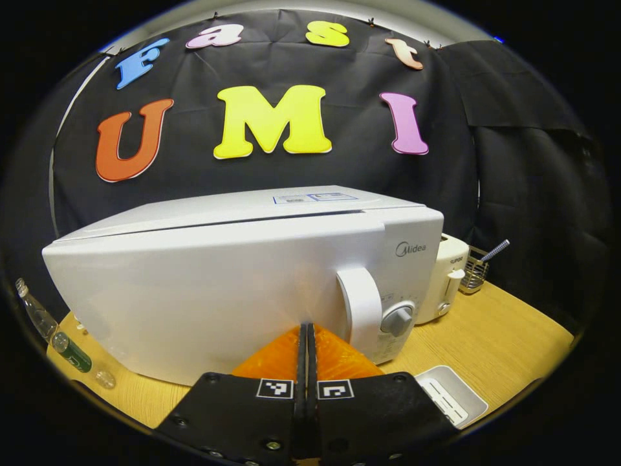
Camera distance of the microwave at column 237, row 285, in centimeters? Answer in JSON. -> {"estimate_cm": 11.9}
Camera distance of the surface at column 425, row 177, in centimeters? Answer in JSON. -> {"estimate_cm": 65.7}
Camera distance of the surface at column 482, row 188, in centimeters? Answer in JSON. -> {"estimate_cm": 64.7}
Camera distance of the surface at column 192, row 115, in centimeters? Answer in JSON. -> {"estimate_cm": 44.3}
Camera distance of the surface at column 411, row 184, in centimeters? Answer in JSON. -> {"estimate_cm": 65.1}
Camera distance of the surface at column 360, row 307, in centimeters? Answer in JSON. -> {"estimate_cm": 11.8}
